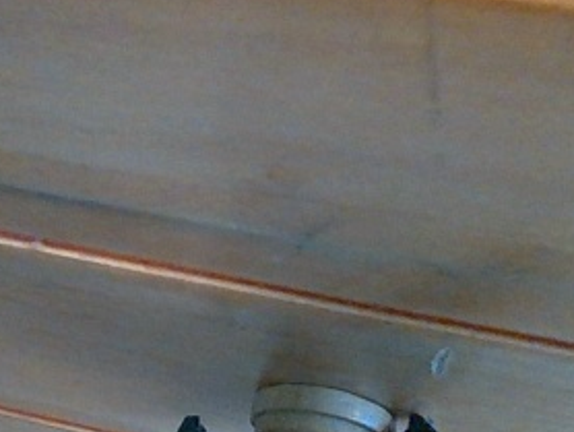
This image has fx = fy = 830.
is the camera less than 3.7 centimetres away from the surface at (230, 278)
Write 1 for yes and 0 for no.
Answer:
0
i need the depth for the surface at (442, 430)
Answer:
About 9.7 centimetres
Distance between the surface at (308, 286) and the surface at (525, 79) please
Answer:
About 2.9 centimetres
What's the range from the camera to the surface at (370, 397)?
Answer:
About 9.3 centimetres
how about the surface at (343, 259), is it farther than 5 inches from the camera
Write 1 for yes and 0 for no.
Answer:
0
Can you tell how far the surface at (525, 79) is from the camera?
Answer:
About 5.6 centimetres
